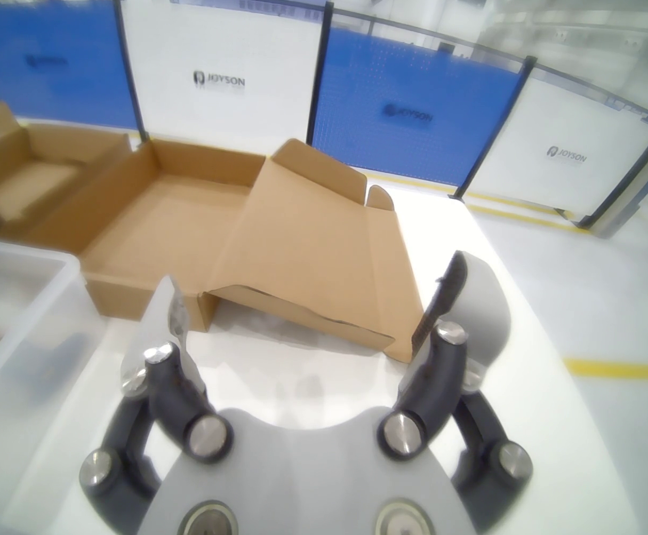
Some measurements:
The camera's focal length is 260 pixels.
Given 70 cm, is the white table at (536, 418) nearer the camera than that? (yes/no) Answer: Yes.
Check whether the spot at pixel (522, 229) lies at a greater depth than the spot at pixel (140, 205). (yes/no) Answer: Yes.
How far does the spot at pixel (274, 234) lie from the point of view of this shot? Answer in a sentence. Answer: Its depth is about 32.9 cm.
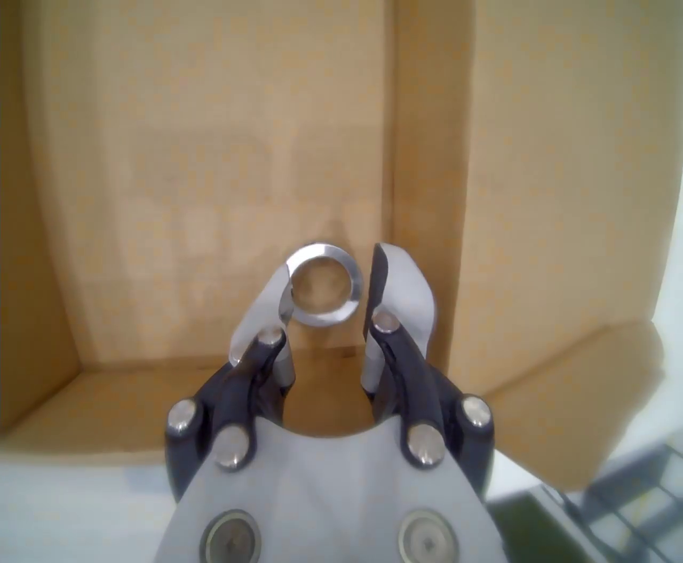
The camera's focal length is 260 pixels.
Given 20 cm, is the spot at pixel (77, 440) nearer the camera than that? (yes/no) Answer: Yes.
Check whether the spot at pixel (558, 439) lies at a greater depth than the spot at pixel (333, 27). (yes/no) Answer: No.
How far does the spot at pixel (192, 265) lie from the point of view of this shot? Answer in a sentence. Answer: Its depth is about 15.1 cm.
